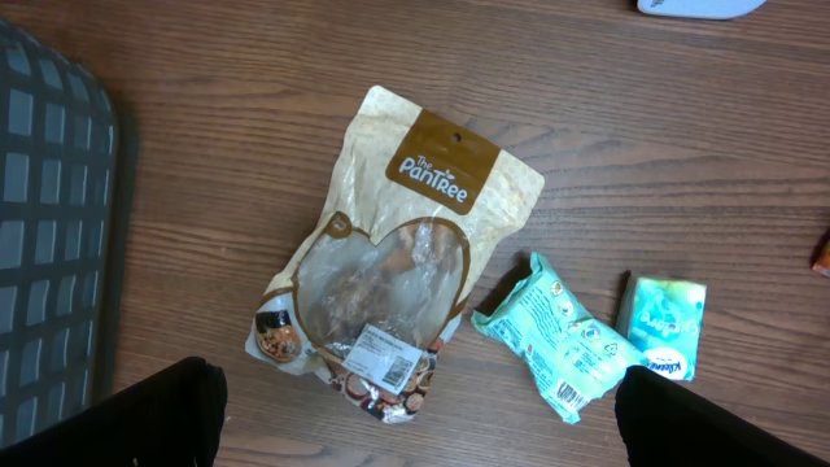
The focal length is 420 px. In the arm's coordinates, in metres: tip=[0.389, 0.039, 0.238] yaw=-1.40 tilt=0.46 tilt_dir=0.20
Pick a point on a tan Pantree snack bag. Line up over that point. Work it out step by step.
Tan Pantree snack bag: pixel (433, 193)
Where the gripper would land: (419, 280)
Offset right in the image ≈ 0.010 m
Offset up in the image ≈ 0.063 m
Image right, in the arm's axes = (cos(yaw), sin(yaw)) = (cos(-1.40), sin(-1.40)) = (0.170, -0.985)
Image up, in the arm's axes = (-sin(yaw), cos(yaw)) = (0.985, 0.170)
Move = offset right × image right + offset up × image up = 0.010 × (0.170, -0.985) + 0.063 × (0.985, 0.170) = (0.064, 0.001) m
Goal = tip + move = (0.389, 0.039) + (0.064, 0.001) = (0.453, 0.040) m
Distance to move = √(0.064² + 0.001²) = 0.064 m
Lined up already (within 0.02 m)? 0.064 ≥ 0.02, so no
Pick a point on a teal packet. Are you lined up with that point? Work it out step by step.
Teal packet: pixel (577, 356)
Where the gripper would land: (419, 280)
Offset right in the image ≈ 0.117 m
Offset up in the image ≈ -0.055 m
Image right, in the arm's axes = (cos(yaw), sin(yaw)) = (cos(-1.40), sin(-1.40)) = (0.170, -0.985)
Image up, in the arm's axes = (-sin(yaw), cos(yaw)) = (0.985, 0.170)
Move = offset right × image right + offset up × image up = 0.117 × (0.170, -0.985) + (-0.055) × (0.985, 0.170) = (-0.034, -0.125) m
Goal = tip + move = (0.389, 0.039) + (-0.034, -0.125) = (0.355, -0.086) m
Distance to move = √((-0.034)² + (-0.125)²) = 0.130 m
Lined up (within 0.02 m)? 0.130 ≥ 0.02, so no
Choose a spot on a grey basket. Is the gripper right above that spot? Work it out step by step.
Grey basket: pixel (59, 125)
Where the gripper would land: (419, 280)
Offset right in the image ≈ -0.216 m
Offset up in the image ≈ 0.097 m
Image right, in the arm's axes = (cos(yaw), sin(yaw)) = (cos(-1.40), sin(-1.40)) = (0.170, -0.985)
Image up, in the arm's axes = (-sin(yaw), cos(yaw)) = (0.985, 0.170)
Move = offset right × image right + offset up × image up = -0.216 × (0.170, -0.985) + 0.097 × (0.985, 0.170) = (0.059, 0.229) m
Goal = tip + move = (0.389, 0.039) + (0.059, 0.229) = (0.448, 0.268) m
Distance to move = √(0.059² + 0.229²) = 0.236 m
Lined up (within 0.02 m)? 0.236 ≥ 0.02, so no
